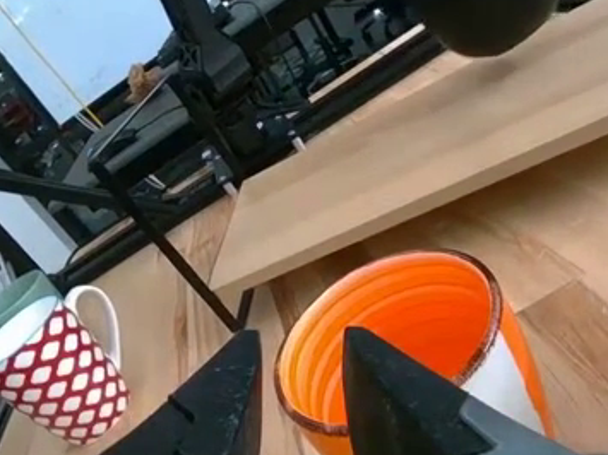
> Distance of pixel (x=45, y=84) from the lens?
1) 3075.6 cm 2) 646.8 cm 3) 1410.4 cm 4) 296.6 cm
4)
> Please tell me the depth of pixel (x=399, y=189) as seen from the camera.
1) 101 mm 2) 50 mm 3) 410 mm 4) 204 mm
3)
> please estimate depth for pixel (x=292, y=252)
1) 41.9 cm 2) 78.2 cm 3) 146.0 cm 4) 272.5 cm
1)
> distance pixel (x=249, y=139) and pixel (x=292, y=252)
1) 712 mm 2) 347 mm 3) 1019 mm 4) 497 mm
2)
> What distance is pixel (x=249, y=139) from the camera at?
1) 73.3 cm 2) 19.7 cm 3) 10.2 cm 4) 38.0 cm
1)
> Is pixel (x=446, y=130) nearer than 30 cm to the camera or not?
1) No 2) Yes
1)
